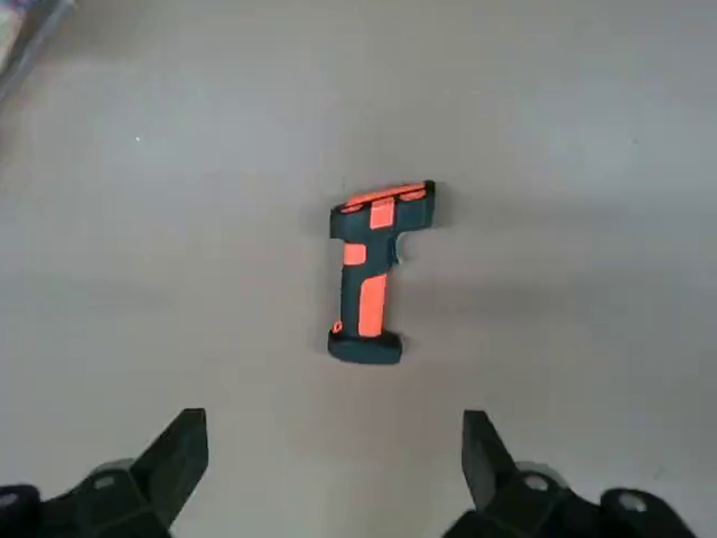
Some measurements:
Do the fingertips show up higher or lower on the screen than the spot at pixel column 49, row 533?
The fingertips are higher in the picture.

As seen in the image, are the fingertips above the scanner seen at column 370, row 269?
No.

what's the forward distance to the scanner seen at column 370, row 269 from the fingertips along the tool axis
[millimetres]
277 millimetres or so.

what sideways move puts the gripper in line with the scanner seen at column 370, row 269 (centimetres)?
Around 1.3 centimetres right.

